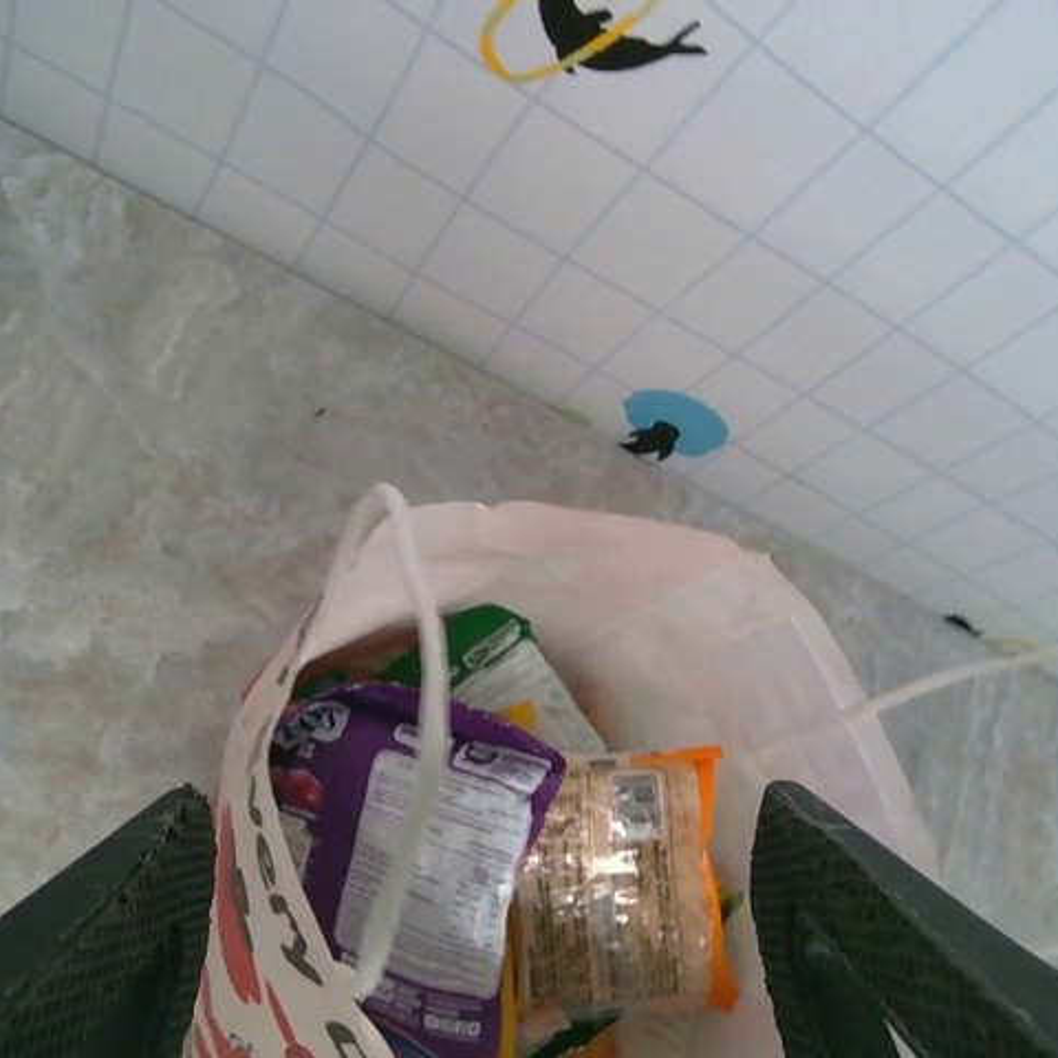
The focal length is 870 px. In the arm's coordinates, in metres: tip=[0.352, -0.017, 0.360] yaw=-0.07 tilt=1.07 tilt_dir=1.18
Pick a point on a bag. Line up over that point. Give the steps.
Bag: at (677, 633)
Going straight down, the gripper lands at: (73, 967)
Offset right in the image ≈ 0.170 m
Offset up in the image ≈ 0.109 m
Image right, in the arm's axes = (cos(yaw), sin(yaw)) = (cos(-0.07), sin(-0.07)) = (0.998, -0.070)
Image up, in the arm's axes = (-sin(yaw), cos(yaw)) = (0.070, 0.998)
Move = offset right × image right + offset up × image up = 0.170 × (0.998, -0.070) + 0.109 × (0.070, 0.998) = (0.177, 0.097) m
Goal = tip + move = (0.352, -0.017) + (0.177, 0.097) = (0.529, 0.080) m
Distance to move = √(0.177² + 0.097²) = 0.202 m
Lined up to begin with (within 0.02 m)? 0.202 ≥ 0.02, so no
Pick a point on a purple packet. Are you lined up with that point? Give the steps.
Purple packet: at (344, 748)
Going straight down, the gripper lands at: (73, 967)
Offset right in the image ≈ 0.054 m
Offset up in the image ≈ 0.061 m
Image right, in the arm's axes = (cos(yaw), sin(yaw)) = (cos(-0.07), sin(-0.07)) = (0.998, -0.070)
Image up, in the arm's axes = (-sin(yaw), cos(yaw)) = (0.070, 0.998)
Move = offset right × image right + offset up × image up = 0.054 × (0.998, -0.070) + 0.061 × (0.070, 0.998) = (0.058, 0.057) m
Goal = tip + move = (0.352, -0.017) + (0.058, 0.057) = (0.410, 0.040) m
Distance to move = √(0.058² + 0.057²) = 0.081 m
Lined up (within 0.02 m)? 0.081 ≥ 0.02, so no
